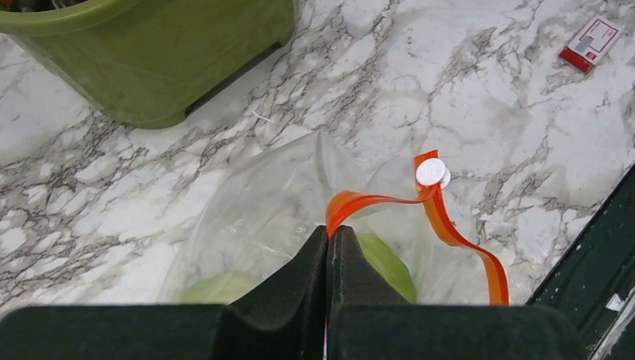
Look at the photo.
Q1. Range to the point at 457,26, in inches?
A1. About 18.0 in.

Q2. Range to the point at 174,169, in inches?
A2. About 15.7 in.

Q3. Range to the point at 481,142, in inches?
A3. About 15.6 in.

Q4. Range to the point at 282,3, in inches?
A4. About 15.2 in.

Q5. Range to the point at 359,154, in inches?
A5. About 15.6 in.

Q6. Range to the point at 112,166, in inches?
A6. About 15.8 in.

